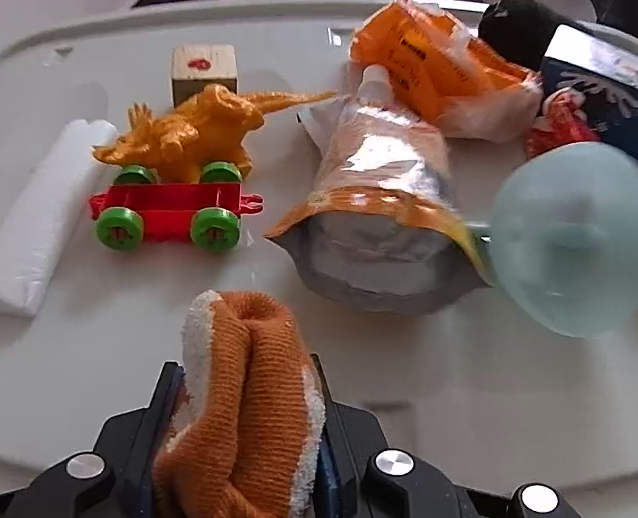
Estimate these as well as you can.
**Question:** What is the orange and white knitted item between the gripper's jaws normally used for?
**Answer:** It looks like a sock or similar knitwear, which is worn to keep part of the body warm.

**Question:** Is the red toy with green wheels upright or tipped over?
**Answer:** Upright, on its wheels

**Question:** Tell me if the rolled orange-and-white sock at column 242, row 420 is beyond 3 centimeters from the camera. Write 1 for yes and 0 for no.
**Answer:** 1

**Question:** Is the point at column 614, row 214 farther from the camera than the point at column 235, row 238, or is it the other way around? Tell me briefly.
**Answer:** Farther: the point at column 235, row 238

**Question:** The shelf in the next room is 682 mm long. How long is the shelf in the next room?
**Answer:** 682 mm

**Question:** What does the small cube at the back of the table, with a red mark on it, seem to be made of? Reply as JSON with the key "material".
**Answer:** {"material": "wood"}

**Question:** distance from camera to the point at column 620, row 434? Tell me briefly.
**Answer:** The camera is 13.8 centimeters from the point at column 620, row 434.

